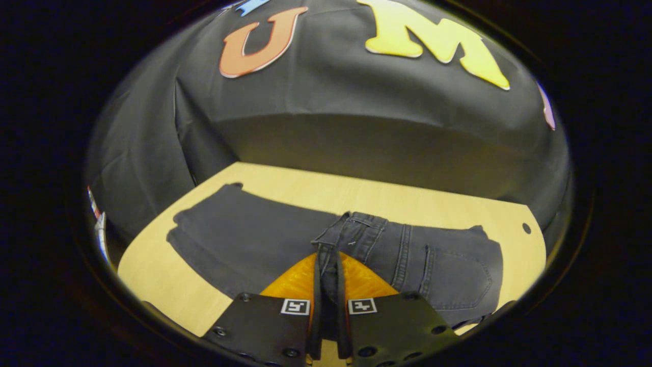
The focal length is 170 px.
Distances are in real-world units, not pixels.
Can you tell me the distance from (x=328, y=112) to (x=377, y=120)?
120mm

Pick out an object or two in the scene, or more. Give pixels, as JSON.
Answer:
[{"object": "waist", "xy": [351, 229]}]

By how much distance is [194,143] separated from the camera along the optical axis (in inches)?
21.75

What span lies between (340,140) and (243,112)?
13.00 inches

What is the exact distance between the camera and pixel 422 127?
0.315 metres

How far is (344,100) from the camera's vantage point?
1.089ft

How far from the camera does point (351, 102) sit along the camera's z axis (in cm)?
33.0

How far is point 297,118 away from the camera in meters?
0.395

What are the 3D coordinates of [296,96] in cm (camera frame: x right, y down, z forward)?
(-8.0, -26.7, 35.8)

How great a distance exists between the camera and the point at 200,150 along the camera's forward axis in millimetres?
579

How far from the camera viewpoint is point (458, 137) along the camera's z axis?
11.57 inches

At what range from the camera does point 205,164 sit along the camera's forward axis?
62.4cm

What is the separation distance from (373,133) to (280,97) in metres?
0.270

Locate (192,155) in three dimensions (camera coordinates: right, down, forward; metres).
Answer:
(-0.660, -0.178, 0.584)

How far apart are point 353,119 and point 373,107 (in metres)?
0.059
